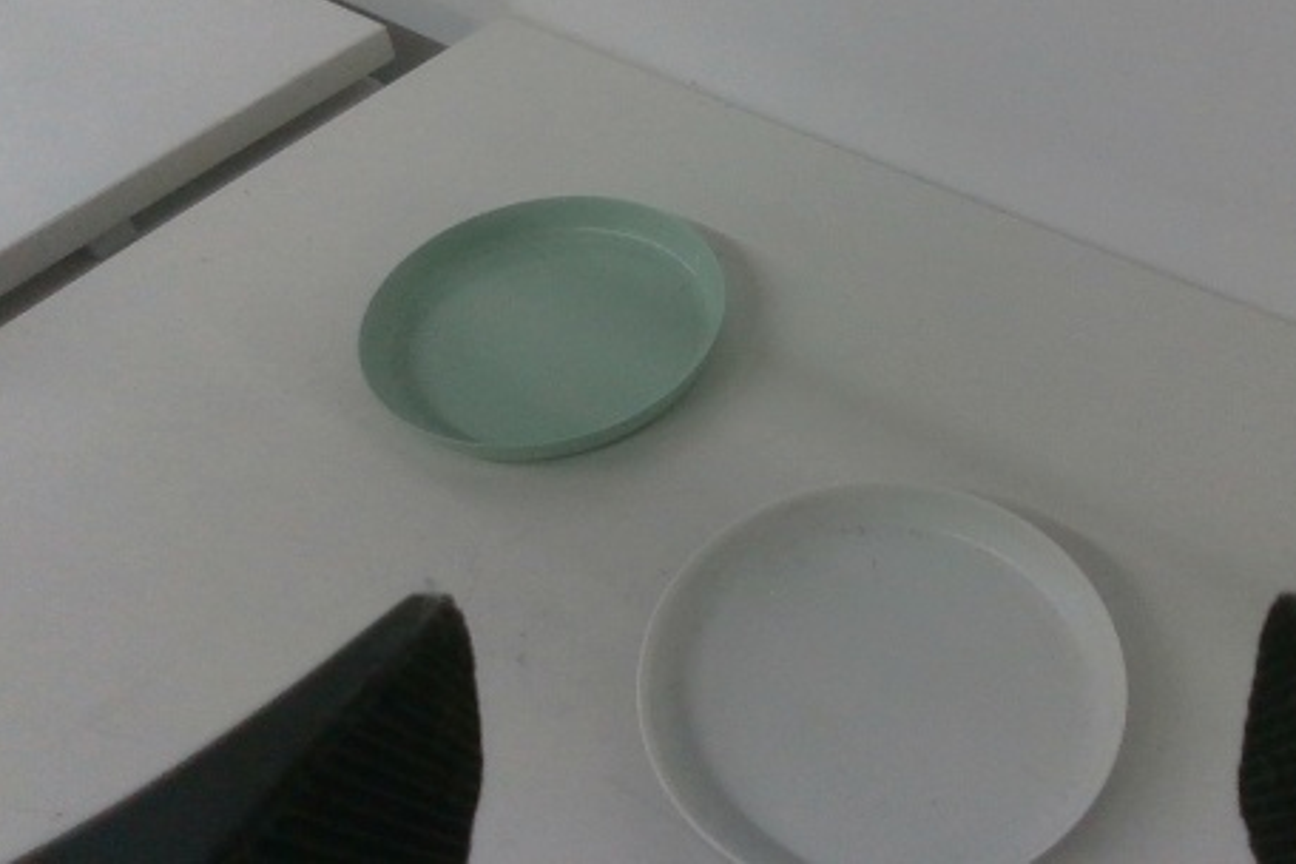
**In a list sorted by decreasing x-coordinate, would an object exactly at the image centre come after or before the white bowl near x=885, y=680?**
after

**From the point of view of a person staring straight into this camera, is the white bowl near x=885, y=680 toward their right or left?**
left

